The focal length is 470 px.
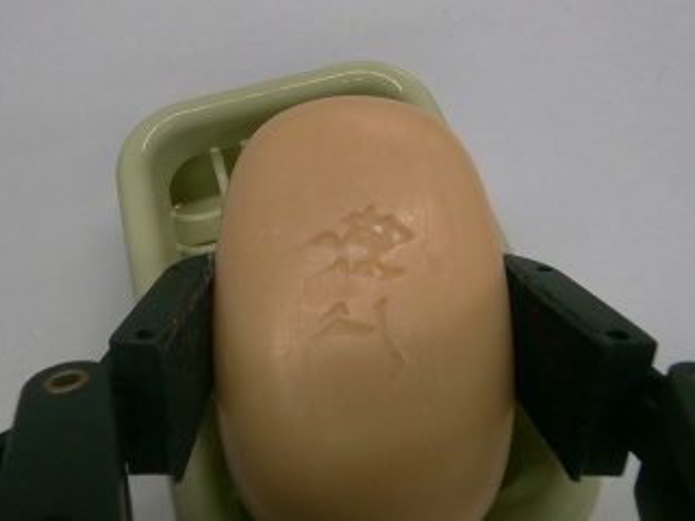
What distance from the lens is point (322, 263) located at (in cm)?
7.7

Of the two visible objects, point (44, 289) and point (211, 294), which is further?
point (44, 289)

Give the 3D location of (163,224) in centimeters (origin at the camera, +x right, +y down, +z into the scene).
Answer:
(-4.5, -0.9, 11.3)

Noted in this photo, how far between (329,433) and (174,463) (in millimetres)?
24

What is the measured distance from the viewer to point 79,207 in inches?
5.58

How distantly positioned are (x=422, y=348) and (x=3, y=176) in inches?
5.80

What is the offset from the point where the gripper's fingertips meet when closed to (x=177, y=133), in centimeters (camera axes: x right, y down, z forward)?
(-4.4, -4.1, 0.5)

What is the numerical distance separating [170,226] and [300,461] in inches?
2.78

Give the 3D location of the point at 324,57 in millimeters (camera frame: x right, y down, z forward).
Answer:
(-9, -73, 170)

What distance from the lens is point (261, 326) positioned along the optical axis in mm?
75

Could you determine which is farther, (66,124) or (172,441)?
(66,124)

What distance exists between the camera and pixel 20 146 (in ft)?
0.485

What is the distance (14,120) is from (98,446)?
0.488 feet

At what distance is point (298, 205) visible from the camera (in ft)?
0.264

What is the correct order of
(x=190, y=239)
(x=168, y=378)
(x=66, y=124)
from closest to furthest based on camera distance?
(x=168, y=378)
(x=190, y=239)
(x=66, y=124)

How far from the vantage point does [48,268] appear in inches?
5.26

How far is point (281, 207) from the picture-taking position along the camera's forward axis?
8.1 centimetres

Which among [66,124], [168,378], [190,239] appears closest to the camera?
[168,378]

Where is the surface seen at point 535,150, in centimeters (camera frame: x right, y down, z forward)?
(6.2, -3.6, 16.1)

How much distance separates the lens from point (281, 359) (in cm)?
7.3

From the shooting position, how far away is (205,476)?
7.6 cm

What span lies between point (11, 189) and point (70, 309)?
0.157ft

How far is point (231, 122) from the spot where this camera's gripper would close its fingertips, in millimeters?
55

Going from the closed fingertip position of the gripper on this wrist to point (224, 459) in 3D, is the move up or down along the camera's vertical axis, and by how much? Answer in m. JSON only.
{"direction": "down", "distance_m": 0.028}

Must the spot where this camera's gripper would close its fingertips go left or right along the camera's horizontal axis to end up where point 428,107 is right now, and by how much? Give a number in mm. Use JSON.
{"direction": "right", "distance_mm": 22}

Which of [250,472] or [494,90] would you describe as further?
[494,90]

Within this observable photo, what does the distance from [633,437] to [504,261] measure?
0.036 m
